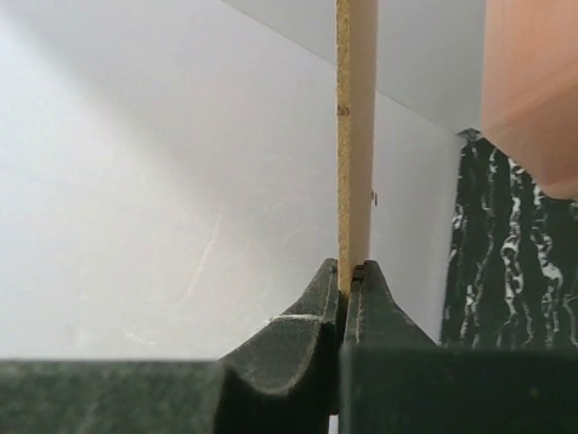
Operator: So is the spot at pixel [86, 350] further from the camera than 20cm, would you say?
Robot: yes
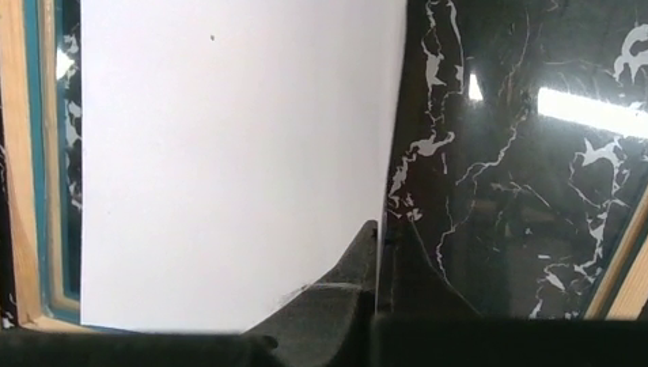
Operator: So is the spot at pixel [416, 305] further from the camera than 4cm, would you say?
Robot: yes
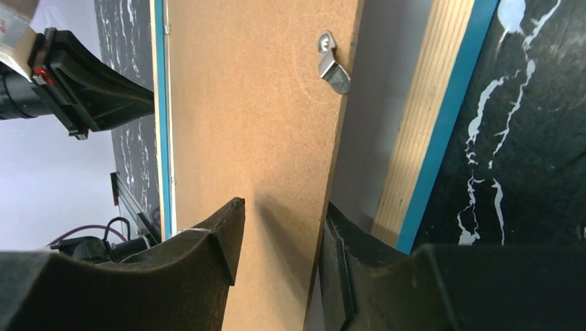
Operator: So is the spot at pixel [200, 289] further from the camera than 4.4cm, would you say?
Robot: yes
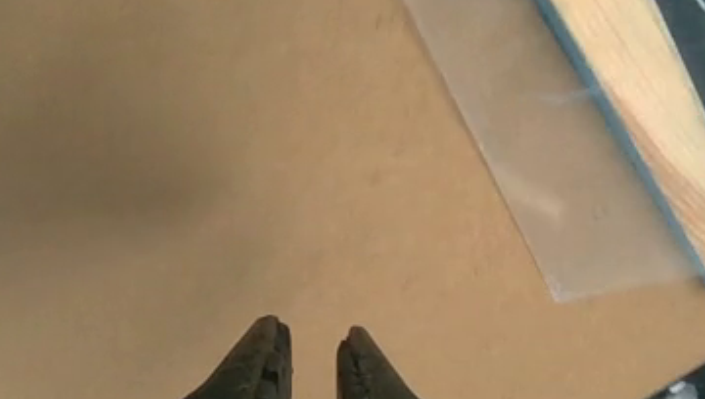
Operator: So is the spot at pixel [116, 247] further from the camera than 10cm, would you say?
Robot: yes
